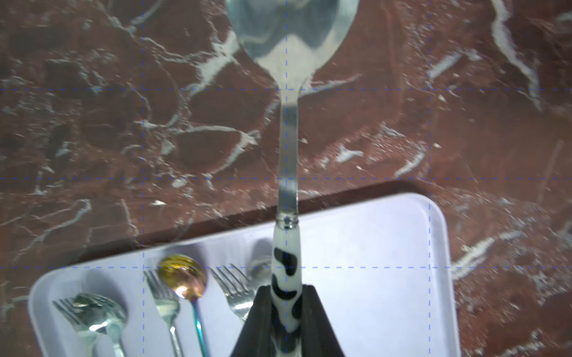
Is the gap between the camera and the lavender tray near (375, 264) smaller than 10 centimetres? No
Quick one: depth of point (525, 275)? 21.5 centimetres
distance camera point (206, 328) 20.9 centimetres
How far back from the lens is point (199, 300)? 20.5 centimetres
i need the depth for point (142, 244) 20.1 centimetres
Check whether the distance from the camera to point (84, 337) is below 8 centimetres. No
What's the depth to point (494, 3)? 18.3 centimetres
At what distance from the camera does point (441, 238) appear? 19.6 centimetres
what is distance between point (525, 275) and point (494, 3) 24.6 centimetres
